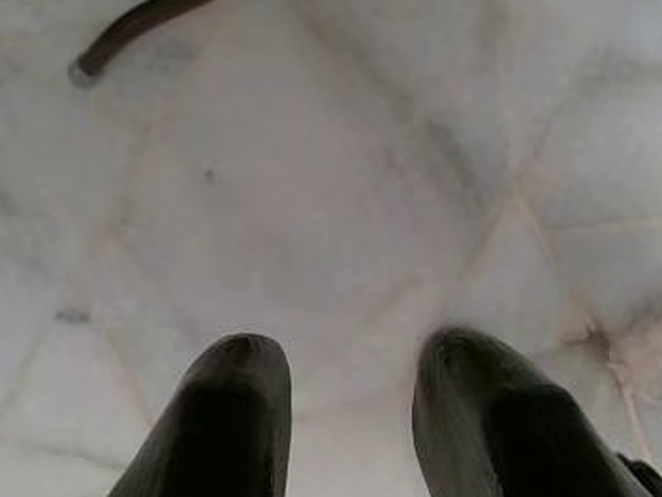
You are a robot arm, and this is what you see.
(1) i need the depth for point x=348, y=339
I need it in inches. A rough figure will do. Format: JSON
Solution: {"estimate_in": 27}
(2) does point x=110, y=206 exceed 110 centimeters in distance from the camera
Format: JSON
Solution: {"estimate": false}
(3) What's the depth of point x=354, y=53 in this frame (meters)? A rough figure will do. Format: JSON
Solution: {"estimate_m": 0.71}
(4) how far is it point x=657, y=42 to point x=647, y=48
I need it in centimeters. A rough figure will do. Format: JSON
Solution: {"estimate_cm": 1}
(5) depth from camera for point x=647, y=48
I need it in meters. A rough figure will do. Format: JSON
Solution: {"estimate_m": 0.67}
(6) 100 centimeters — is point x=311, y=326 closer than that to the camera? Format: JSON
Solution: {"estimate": true}
